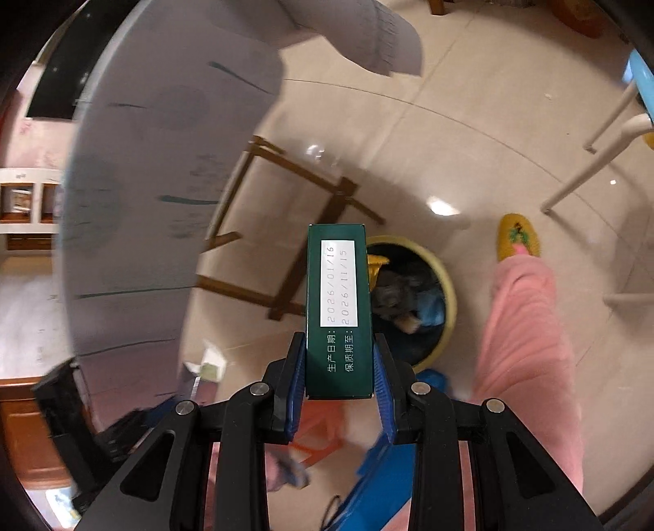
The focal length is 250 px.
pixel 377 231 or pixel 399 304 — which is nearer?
pixel 399 304

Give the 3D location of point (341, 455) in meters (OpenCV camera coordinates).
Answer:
(0.015, 0.660, 0.774)

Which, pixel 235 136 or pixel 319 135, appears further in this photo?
pixel 319 135

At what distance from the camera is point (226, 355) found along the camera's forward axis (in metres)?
1.146

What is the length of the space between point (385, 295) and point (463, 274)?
223 millimetres

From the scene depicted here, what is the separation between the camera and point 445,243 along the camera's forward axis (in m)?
0.609

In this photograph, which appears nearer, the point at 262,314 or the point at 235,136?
the point at 235,136

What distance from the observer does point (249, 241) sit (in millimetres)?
1052

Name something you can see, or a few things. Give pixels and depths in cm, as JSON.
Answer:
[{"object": "round yellow-rimmed trash bin", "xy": [444, 282], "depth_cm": 36.1}, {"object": "pink-trousered leg", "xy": [527, 347], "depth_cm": 24.0}, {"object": "yellow slipper", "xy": [518, 237], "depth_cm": 45.6}]

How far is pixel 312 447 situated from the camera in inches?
30.40

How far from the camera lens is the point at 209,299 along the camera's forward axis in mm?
1215

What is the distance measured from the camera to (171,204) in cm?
17.9

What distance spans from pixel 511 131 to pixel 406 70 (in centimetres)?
56.1

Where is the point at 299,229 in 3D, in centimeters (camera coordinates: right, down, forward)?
(-13.8, -18.2, 90.8)

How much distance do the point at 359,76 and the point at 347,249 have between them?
973 millimetres

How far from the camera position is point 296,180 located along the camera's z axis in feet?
3.018

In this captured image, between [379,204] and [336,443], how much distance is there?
79.3cm

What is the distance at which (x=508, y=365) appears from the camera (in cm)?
24.5
